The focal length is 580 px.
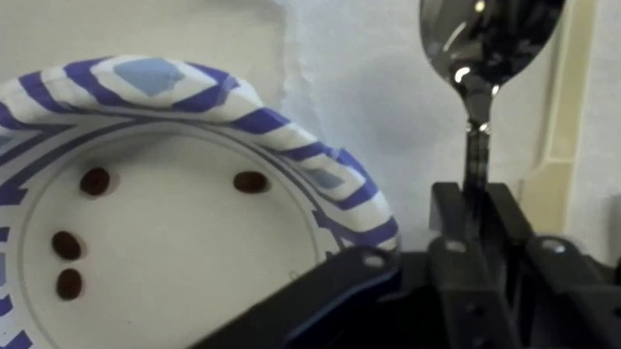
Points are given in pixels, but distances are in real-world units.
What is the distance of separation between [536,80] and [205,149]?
0.111 meters

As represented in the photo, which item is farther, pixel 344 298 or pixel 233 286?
pixel 233 286

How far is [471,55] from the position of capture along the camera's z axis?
147 mm

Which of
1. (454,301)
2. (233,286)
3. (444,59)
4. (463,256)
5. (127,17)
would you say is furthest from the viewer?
(233,286)

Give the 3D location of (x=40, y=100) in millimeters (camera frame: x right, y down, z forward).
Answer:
(-67, -19, 151)

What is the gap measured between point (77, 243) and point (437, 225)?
0.124m

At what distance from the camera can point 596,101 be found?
0.186 metres

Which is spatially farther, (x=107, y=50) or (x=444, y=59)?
(x=107, y=50)

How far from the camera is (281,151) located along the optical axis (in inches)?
6.26

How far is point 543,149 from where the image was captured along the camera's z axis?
0.192m

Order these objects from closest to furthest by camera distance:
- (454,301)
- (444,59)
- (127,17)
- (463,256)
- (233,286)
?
(454,301) → (463,256) → (444,59) → (127,17) → (233,286)

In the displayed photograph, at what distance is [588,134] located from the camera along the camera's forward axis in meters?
0.190

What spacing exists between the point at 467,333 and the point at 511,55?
0.271ft

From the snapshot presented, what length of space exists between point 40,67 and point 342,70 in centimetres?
9.4

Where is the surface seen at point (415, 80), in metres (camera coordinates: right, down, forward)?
(0.034, -0.031, 0.186)

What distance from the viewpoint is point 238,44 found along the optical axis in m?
0.184

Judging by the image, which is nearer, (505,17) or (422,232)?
(505,17)

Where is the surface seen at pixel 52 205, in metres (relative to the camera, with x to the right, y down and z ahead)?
(-0.084, 0.010, 0.199)

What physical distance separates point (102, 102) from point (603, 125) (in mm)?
156

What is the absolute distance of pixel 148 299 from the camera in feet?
0.693

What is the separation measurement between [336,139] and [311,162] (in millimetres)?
38

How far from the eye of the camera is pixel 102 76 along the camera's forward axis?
14.8 centimetres

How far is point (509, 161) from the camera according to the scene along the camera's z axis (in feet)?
0.635
